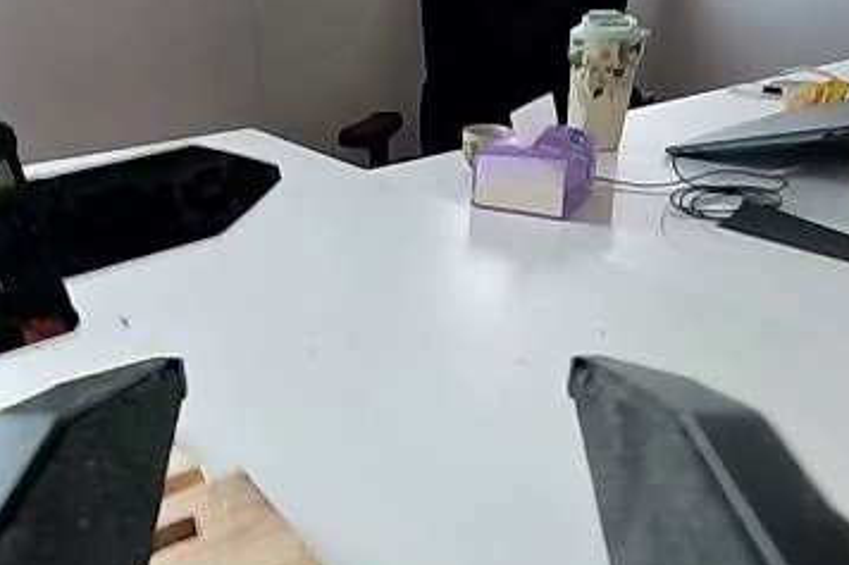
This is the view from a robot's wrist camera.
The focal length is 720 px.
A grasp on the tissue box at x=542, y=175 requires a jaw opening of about 7 centimeters.
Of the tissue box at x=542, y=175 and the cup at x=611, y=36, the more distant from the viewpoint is the cup.
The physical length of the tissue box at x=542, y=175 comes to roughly 12 centimeters.
